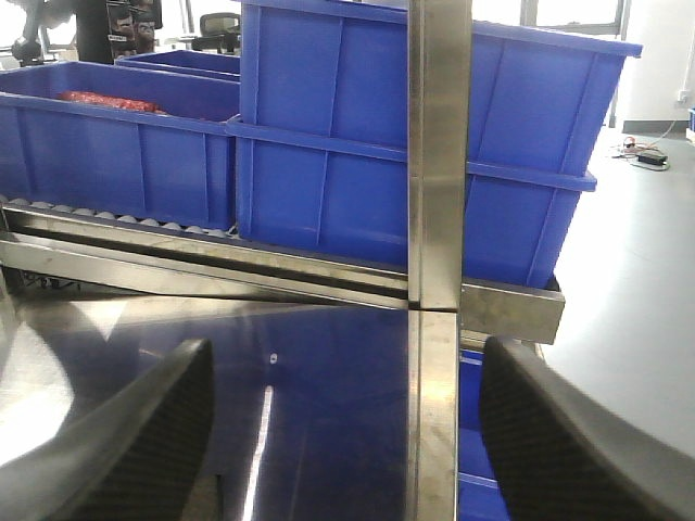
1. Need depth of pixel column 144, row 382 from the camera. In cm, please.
Roughly 9.6 cm.
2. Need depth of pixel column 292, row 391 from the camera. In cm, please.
Roughly 53.4 cm.
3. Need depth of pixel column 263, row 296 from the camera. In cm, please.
Roughly 71.5 cm.
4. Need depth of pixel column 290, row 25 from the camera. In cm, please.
Roughly 65.0 cm.
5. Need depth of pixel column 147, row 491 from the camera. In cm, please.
Roughly 7.5 cm.
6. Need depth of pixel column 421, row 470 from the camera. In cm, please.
Roughly 43.5 cm.
